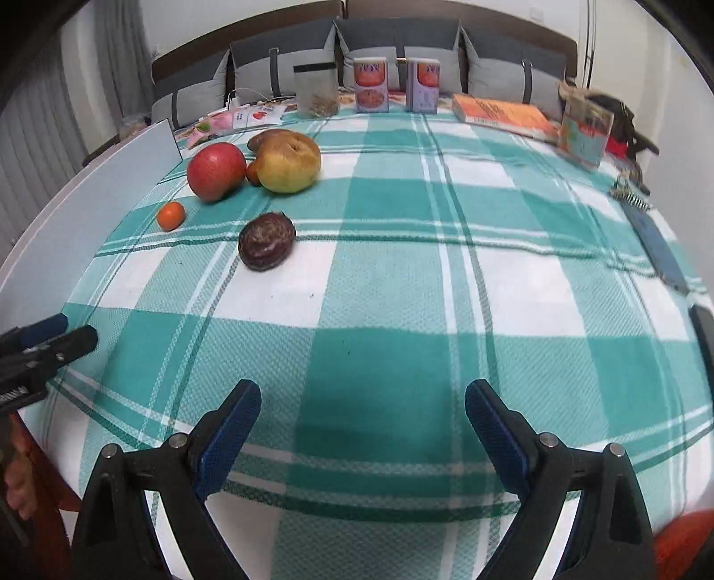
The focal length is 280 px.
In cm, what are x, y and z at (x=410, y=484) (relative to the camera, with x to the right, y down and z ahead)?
(2.2, 7.9, 10.2)

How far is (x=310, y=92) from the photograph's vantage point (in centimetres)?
39.7

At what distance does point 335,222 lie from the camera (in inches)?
8.44

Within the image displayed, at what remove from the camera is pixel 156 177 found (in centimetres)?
33.4

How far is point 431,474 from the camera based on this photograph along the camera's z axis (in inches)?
4.09

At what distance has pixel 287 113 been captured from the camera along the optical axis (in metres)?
0.480

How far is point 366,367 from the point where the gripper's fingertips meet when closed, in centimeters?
1.1

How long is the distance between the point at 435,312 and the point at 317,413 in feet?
0.286

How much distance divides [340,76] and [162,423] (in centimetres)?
141.3

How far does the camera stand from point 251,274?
0.607ft

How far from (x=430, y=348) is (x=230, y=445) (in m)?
0.108

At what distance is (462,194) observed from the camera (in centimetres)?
23.4

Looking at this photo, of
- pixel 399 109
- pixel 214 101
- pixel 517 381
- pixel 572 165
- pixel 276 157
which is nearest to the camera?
pixel 517 381

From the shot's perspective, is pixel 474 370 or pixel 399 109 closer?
pixel 474 370

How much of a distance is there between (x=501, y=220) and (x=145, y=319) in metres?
0.306

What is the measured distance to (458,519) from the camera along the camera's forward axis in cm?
8.9

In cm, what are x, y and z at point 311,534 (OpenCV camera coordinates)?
(-2.2, 10.0, 8.9)

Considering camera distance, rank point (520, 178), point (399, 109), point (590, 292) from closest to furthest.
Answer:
point (590, 292)
point (520, 178)
point (399, 109)

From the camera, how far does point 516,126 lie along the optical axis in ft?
1.188

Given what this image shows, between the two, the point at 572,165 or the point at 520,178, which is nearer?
the point at 520,178

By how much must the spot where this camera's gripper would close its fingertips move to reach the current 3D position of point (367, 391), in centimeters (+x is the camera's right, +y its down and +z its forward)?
(0.2, 0.5, 0.2)

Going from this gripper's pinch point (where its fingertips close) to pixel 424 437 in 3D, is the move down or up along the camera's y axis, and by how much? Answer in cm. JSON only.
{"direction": "down", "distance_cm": 2.4}

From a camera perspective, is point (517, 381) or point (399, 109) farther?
point (399, 109)

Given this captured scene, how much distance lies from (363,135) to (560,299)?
336 millimetres

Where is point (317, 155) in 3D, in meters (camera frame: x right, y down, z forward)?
(-0.041, -0.142, 0.229)

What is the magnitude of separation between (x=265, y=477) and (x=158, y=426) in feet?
0.249

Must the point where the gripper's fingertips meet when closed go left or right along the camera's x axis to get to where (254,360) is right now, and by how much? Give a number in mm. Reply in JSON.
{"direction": "left", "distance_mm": 61}
